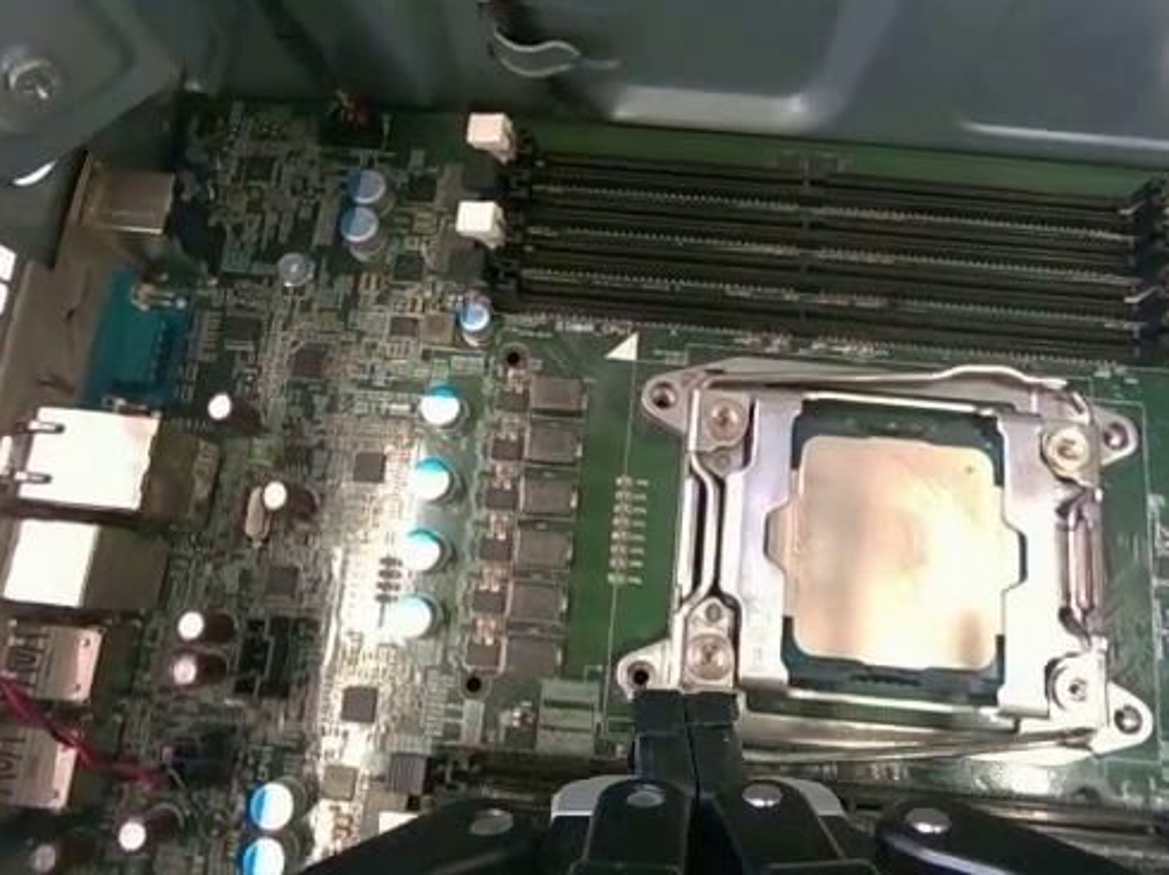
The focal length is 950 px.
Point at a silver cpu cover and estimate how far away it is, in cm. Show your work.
Pixel: (891, 561)
Edge pixels: (882, 749), (899, 375)
Size in the image = √((899 - 882)² + (749 - 375)²) = 374 px
Physical size ≈ 7.3 cm
Distance from the camera = focal length × physical size / size in the image = 950 × 7.3 / 374 = 18.5 cm
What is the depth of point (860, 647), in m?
0.178
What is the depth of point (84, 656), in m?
0.169
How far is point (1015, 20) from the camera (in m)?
0.171
